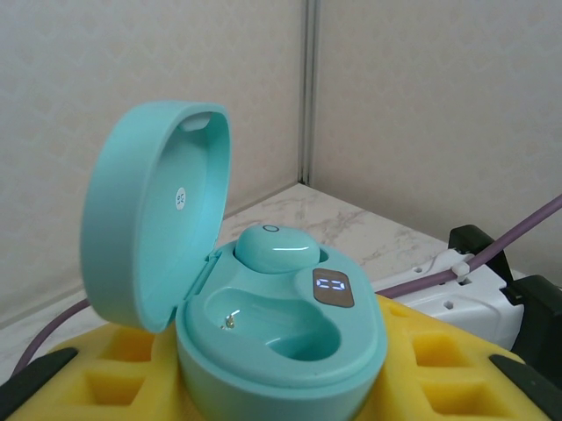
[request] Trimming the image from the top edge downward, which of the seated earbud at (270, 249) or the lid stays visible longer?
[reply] The seated earbud.
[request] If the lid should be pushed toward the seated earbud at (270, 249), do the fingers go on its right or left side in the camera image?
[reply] Left.
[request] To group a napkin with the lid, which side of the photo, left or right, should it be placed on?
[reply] Left.
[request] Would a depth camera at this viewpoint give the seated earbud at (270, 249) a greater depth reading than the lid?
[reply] Yes.
